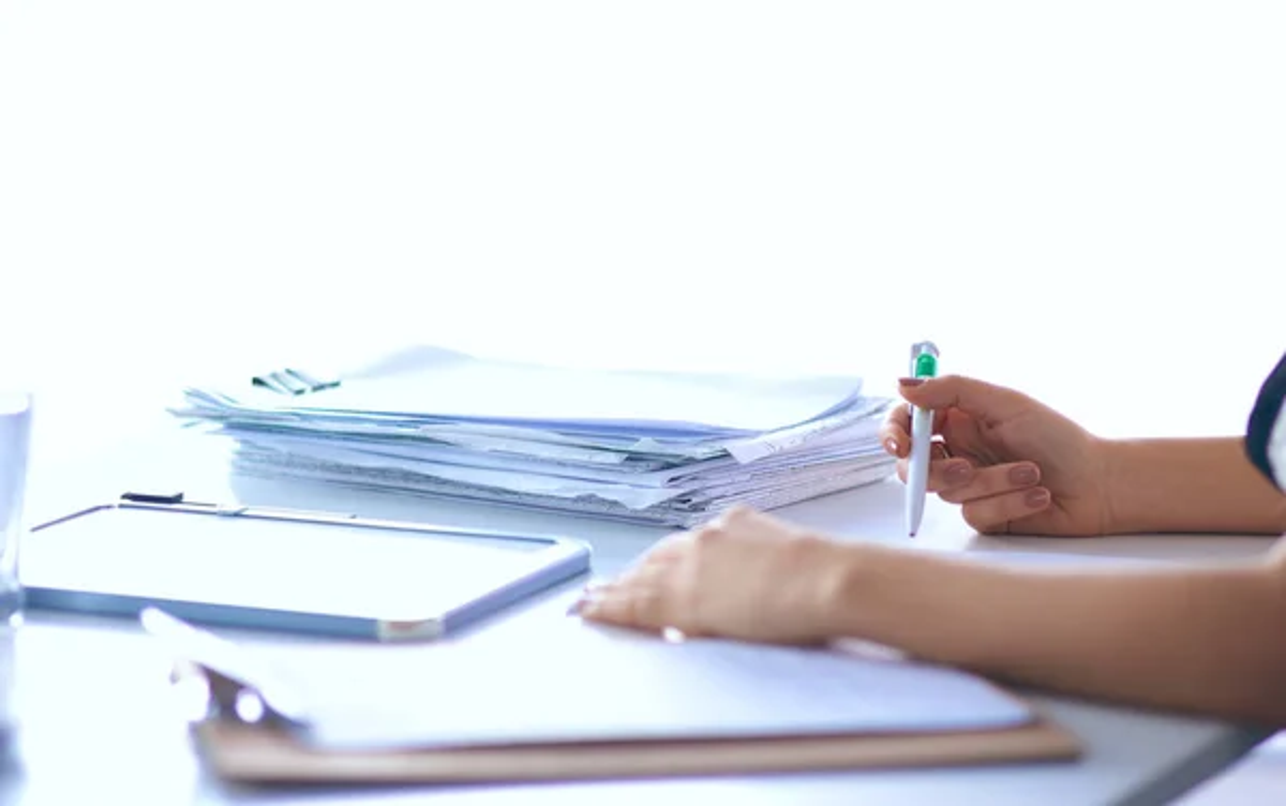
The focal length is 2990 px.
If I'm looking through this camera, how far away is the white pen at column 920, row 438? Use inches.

About 51 in from the camera.

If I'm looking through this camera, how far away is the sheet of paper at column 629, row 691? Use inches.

About 40 in from the camera.

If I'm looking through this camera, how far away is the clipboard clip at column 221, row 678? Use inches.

About 41 in from the camera.

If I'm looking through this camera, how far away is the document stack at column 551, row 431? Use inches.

About 53 in from the camera.

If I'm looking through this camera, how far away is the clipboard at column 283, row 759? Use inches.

About 38 in from the camera.

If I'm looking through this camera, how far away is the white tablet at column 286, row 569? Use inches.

About 47 in from the camera.

